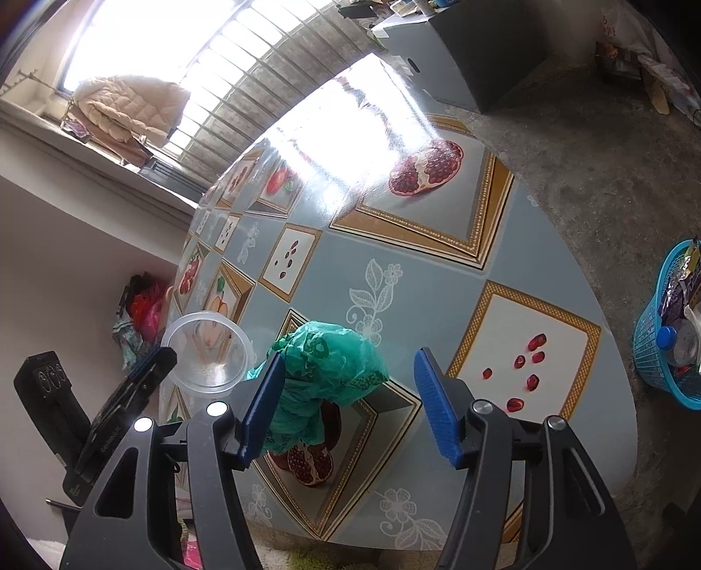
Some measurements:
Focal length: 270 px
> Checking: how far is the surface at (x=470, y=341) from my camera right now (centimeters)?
12.3 cm
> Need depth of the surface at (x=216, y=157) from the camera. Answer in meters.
2.084 m
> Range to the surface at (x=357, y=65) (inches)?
13.5 in
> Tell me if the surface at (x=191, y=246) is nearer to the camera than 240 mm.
No
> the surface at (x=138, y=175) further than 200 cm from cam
No
